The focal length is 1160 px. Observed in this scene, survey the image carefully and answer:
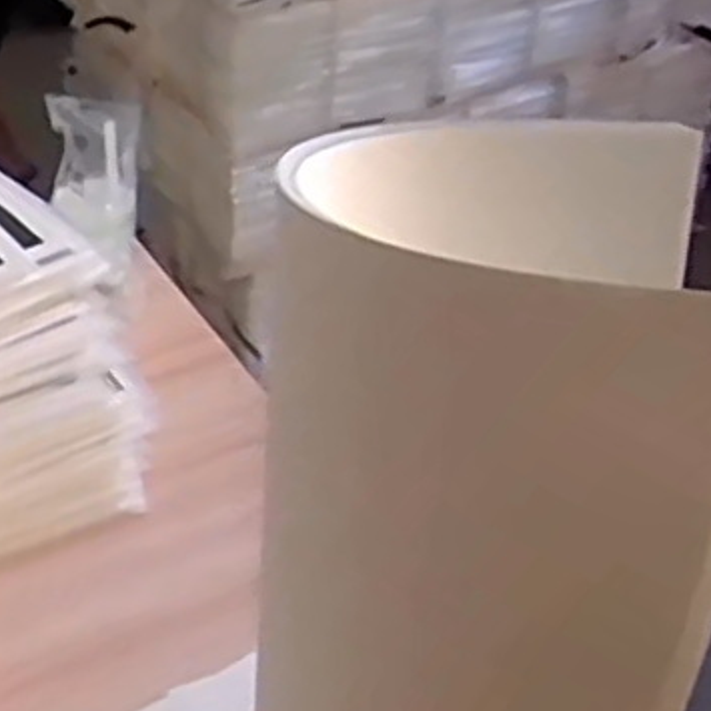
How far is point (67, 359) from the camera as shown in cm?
103.7

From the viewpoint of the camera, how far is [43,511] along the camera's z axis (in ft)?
3.38

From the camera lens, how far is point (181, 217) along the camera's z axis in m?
2.24

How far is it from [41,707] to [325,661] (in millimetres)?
644

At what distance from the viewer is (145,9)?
214.7 centimetres

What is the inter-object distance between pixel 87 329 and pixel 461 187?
2.398 ft

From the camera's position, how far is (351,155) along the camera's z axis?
1.187ft

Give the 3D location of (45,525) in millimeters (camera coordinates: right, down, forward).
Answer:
(-284, 155, 1030)

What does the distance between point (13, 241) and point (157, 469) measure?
25.3cm

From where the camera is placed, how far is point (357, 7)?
1.95 m

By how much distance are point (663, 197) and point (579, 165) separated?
0.03 m

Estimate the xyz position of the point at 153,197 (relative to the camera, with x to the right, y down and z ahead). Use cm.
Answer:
(-40.5, -31.4, 229.3)

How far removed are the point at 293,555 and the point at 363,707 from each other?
0.185 ft

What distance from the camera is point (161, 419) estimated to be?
110.3 centimetres

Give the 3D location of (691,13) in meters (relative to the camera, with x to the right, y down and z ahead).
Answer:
(0.650, -0.664, 2.349)

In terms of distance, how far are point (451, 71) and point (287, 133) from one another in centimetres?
38.3

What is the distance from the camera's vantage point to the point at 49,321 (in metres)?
1.02

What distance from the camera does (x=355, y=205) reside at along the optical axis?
37.1 cm
